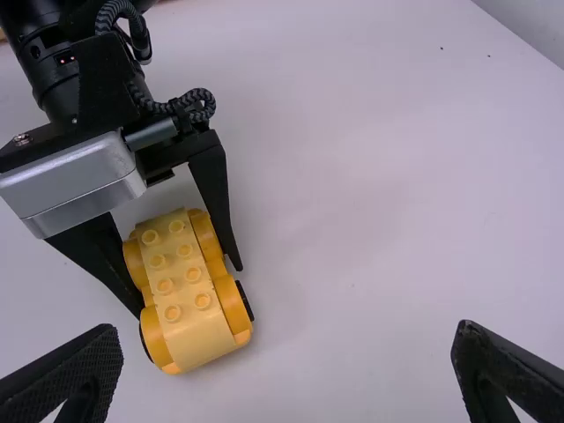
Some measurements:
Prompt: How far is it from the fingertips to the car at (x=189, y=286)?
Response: 109 millimeters

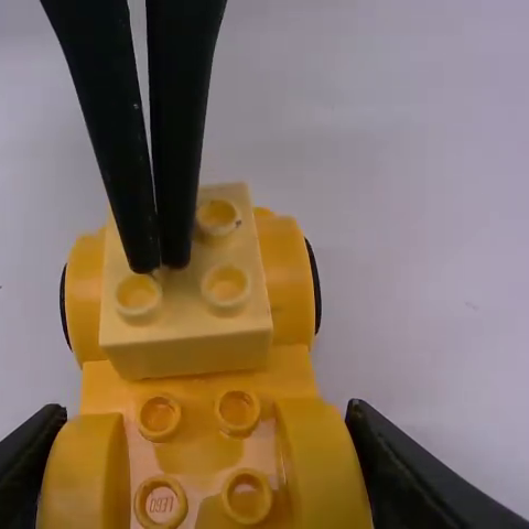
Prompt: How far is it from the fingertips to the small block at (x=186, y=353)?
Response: 25 millimeters

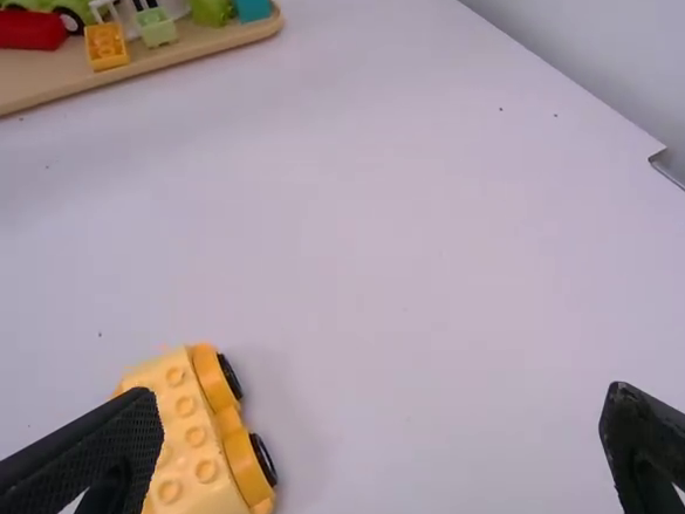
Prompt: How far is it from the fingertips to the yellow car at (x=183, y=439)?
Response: 146 millimeters

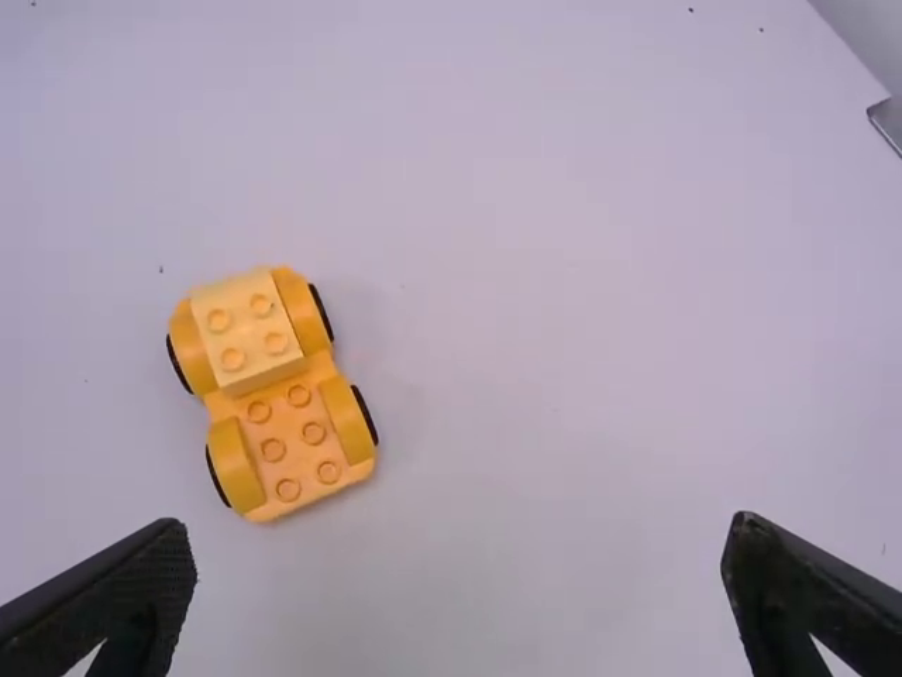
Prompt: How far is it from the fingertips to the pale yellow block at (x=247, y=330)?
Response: 136 millimeters

